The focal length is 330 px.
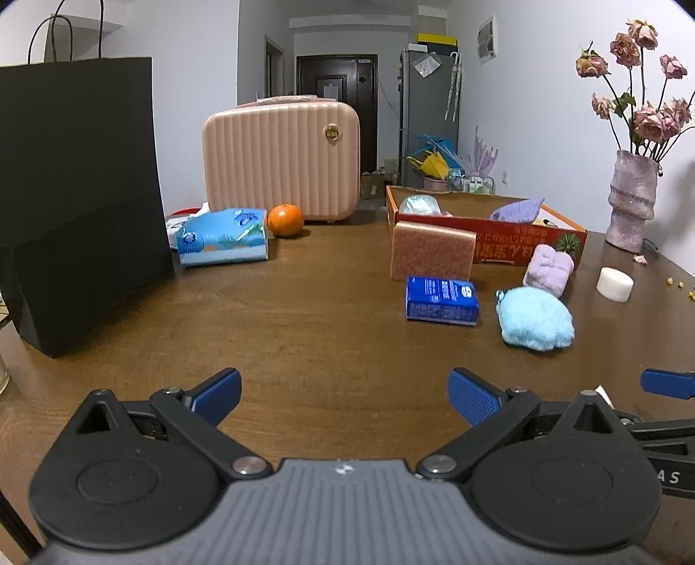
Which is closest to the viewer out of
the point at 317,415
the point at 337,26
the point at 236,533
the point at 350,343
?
the point at 236,533

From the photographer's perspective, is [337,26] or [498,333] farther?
[337,26]

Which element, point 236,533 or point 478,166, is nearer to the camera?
point 236,533

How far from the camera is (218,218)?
45.5 cm

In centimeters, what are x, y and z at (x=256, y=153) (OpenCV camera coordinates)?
(-16.7, -25.4, 54.8)

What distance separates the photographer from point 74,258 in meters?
0.267

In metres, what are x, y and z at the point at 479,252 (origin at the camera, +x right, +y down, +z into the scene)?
(0.194, -0.056, 0.446)

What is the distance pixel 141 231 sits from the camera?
376 millimetres

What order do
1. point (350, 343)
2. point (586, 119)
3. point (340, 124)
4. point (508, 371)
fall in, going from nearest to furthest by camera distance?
point (508, 371) → point (350, 343) → point (340, 124) → point (586, 119)

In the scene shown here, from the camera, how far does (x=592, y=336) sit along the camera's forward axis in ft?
0.946

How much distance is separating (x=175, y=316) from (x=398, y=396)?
255mm

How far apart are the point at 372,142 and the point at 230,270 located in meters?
4.585

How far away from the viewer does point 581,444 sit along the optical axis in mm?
55

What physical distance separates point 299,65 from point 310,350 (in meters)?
4.956

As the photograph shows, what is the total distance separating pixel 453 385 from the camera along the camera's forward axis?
5.18 inches

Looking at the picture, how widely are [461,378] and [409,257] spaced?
0.890 ft

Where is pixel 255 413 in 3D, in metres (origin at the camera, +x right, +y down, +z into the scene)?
(-0.066, 0.089, 0.218)

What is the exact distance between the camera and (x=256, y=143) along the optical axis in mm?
540

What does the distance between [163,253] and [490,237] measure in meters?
0.479

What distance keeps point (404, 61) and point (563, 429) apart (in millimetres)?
3268

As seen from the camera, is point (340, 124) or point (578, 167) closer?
point (340, 124)

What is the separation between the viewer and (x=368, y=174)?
13.925 feet

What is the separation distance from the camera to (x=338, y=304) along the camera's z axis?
1.168 ft
